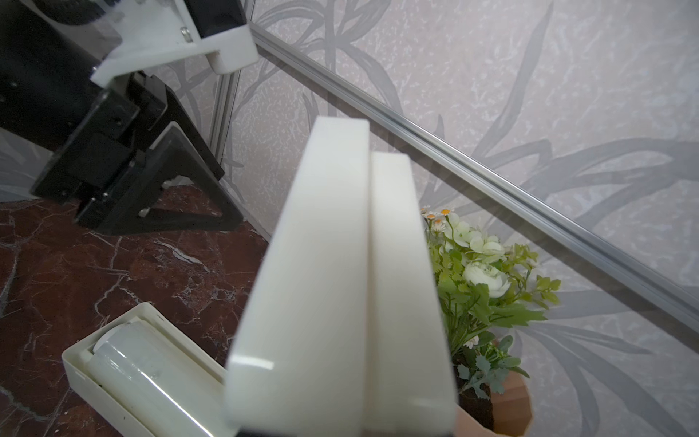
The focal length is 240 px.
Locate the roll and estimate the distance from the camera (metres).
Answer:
(151, 374), 0.278 metres

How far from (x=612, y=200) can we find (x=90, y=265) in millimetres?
780

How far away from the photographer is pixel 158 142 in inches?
5.39

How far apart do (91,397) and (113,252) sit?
24.4 cm

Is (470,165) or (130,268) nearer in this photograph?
(470,165)

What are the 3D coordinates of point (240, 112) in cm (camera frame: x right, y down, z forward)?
(-27.3, -27.0, 65.7)

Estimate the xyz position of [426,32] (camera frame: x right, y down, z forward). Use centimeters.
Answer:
(13.7, -28.5, 39.8)

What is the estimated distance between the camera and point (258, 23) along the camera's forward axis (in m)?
0.57

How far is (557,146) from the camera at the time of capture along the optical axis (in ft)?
1.11

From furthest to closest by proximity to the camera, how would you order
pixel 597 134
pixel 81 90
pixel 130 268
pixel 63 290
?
pixel 130 268, pixel 63 290, pixel 597 134, pixel 81 90

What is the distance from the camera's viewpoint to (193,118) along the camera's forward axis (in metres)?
0.64

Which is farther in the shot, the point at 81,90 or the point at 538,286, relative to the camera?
the point at 538,286

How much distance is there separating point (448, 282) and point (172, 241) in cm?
52.6

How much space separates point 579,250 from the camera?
31.3 centimetres

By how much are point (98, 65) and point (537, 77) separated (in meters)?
0.46

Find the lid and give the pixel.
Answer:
(411, 291)

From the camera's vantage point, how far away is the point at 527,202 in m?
0.34

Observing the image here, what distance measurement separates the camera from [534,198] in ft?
1.08

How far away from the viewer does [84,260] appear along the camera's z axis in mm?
405
